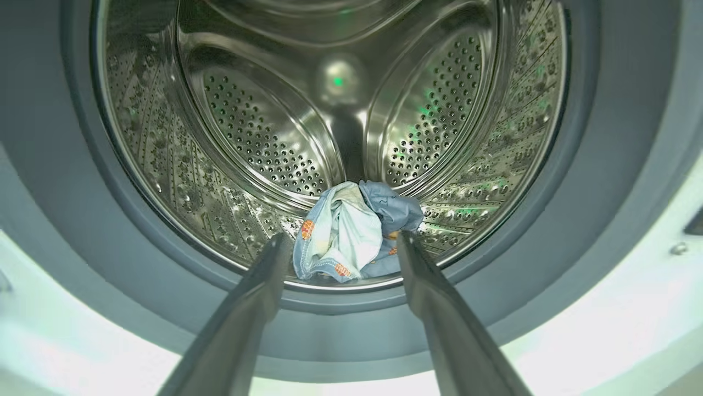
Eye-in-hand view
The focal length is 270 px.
**Question:** How far from the camera would you say point (537, 337) is?
(1) 18.0 centimetres
(2) 29.8 centimetres
**Answer:** 1

**Question:** How far from the camera would you say point (603, 236) is?
(1) 13.7 centimetres
(2) 61.3 centimetres
(3) 29.0 centimetres
(4) 129.7 centimetres
**Answer:** 1

**Question:** How far from the camera would you say point (640, 354) is?
(1) 10.3 centimetres
(2) 17.1 centimetres
(3) 6.1 centimetres
**Answer:** 2

